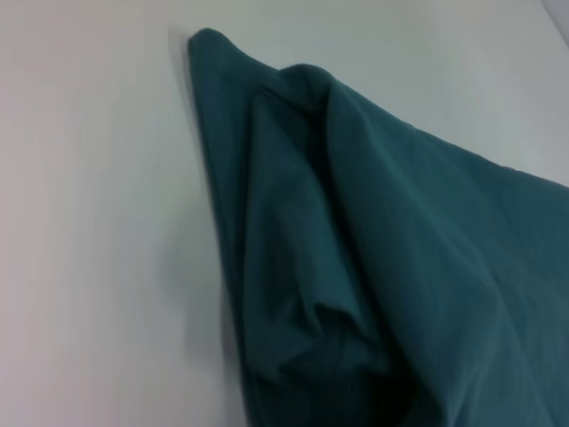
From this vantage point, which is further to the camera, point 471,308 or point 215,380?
point 471,308

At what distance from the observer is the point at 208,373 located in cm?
19.7

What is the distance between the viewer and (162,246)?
213mm

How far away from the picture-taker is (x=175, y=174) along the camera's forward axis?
9.34 inches

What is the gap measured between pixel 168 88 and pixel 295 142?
2.63 inches

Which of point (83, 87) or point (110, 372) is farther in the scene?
point (83, 87)

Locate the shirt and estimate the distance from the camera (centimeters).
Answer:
(401,268), 23.0 centimeters

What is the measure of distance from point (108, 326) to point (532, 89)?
0.693 m

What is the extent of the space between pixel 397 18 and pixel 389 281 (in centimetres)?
37.3

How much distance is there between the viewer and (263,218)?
9.30 inches

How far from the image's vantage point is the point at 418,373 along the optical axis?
213 mm

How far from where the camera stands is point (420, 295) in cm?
22.6

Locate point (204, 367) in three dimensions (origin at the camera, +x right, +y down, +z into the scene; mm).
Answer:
(-29, 55, 197)

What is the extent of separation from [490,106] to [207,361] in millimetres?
474

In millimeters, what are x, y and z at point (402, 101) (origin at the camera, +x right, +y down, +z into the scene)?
(92, -87, 436)

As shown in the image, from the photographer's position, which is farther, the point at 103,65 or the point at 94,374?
the point at 103,65

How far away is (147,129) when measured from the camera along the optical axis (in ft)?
0.789

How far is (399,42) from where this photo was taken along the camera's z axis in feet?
1.637
